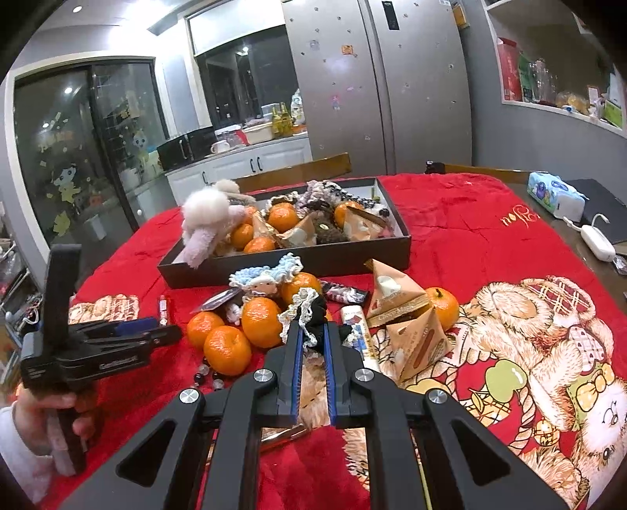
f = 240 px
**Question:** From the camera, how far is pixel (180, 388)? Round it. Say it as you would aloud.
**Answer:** Seventeen centimetres.

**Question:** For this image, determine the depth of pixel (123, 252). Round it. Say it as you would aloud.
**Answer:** Forty-five centimetres.

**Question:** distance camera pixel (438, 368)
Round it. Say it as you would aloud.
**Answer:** Fifteen centimetres.

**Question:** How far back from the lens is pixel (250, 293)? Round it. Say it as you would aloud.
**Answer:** Twenty-one centimetres.

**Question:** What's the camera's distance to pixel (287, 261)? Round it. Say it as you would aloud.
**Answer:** Twenty-two centimetres.

